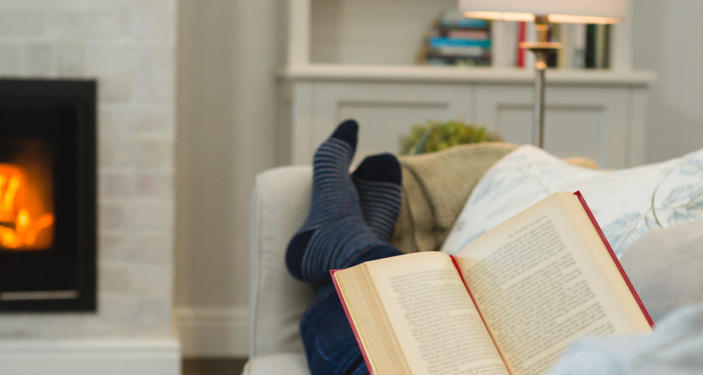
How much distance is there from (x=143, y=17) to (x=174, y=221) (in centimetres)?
66

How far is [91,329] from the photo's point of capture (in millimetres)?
2569

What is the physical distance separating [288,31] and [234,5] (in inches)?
11.6

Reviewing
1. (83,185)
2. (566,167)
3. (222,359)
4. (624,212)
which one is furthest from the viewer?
(222,359)

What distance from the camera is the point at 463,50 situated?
9.31 feet

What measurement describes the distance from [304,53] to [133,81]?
530mm

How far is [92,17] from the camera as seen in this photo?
97.5 inches

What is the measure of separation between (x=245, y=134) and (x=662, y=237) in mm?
2079

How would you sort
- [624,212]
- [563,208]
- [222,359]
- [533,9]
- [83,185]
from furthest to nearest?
1. [222,359]
2. [83,185]
3. [533,9]
4. [624,212]
5. [563,208]

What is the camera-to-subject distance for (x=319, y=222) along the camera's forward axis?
4.71 ft

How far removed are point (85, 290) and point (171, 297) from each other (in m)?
0.25

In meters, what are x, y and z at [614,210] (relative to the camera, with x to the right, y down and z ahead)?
(0.34, 0.03, 1.17)

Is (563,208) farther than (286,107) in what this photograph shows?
No

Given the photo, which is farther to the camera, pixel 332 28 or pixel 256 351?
pixel 332 28

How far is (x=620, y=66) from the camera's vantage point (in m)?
2.83

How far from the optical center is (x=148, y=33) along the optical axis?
251 cm

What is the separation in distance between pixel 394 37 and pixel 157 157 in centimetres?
98

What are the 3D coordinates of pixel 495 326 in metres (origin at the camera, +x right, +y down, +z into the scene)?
(0.16, 0.15, 0.99)

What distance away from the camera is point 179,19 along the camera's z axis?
279cm

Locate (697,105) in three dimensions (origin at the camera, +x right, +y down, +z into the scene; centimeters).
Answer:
(124, -29, 324)

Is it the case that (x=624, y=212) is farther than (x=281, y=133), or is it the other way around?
(x=281, y=133)

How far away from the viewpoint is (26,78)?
2466mm

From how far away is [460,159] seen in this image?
5.29 feet
